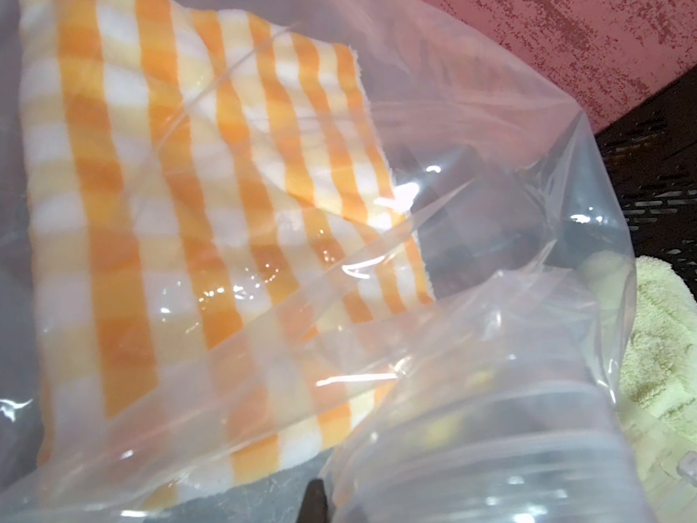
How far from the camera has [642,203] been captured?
0.492 m

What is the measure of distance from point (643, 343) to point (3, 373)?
1.361 feet

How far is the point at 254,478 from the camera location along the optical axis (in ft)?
0.583

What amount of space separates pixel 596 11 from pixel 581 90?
91 mm

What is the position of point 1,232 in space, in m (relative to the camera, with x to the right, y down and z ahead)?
(-0.158, -0.012, 0.179)

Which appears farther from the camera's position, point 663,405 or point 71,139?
point 663,405

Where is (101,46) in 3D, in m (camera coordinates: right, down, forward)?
(-0.124, -0.101, 0.200)

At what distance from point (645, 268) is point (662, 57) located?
272 millimetres

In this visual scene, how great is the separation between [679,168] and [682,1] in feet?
0.525

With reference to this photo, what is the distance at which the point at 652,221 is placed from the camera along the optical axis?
477 mm

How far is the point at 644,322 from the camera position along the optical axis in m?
0.345

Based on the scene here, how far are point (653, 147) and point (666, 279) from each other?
0.219 m

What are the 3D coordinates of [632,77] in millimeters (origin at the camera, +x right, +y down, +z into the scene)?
(339, -207, 509)

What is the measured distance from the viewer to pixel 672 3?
0.443 m

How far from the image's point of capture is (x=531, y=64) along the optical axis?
0.506m

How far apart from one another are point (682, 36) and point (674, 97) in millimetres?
61

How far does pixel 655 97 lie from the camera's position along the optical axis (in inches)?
20.48

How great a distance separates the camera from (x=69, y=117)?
188 mm

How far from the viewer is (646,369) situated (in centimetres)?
32.4
